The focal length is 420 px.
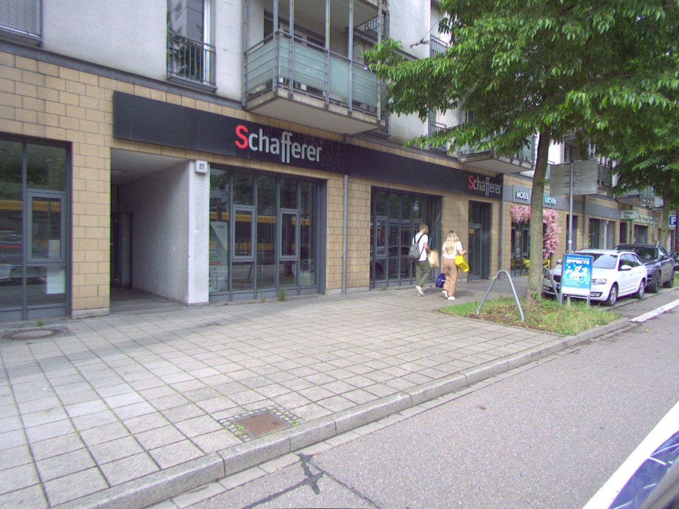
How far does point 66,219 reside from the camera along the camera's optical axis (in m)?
7.34

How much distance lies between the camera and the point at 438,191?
1435 cm

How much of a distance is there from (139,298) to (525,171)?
16526 millimetres

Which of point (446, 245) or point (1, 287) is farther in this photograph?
point (446, 245)

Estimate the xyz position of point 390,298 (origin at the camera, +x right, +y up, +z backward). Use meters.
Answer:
(1.27, -1.07, -10.70)

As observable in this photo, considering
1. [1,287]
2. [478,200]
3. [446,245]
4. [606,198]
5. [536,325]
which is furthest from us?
[606,198]

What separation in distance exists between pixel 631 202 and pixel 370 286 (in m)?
25.7

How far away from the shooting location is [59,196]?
7272 mm

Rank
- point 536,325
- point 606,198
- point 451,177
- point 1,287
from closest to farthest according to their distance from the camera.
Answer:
1. point 536,325
2. point 1,287
3. point 451,177
4. point 606,198

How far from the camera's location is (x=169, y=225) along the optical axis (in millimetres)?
9418

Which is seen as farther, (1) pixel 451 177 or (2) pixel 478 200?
(2) pixel 478 200

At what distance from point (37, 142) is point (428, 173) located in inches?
417

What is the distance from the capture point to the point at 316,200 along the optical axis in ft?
37.5

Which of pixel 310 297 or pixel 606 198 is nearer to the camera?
pixel 310 297

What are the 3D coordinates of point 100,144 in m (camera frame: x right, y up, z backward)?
(-4.28, 1.89, -7.35)

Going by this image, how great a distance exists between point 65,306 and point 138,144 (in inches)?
122

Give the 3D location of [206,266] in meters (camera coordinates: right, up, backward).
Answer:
(-2.85, -0.24, -8.89)

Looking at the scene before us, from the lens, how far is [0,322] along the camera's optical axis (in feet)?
22.0

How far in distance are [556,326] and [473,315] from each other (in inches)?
58.3

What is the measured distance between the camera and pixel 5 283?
8.28 m

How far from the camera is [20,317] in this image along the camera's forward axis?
22.8ft

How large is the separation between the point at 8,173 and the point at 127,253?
349cm

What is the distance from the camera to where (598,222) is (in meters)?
26.4
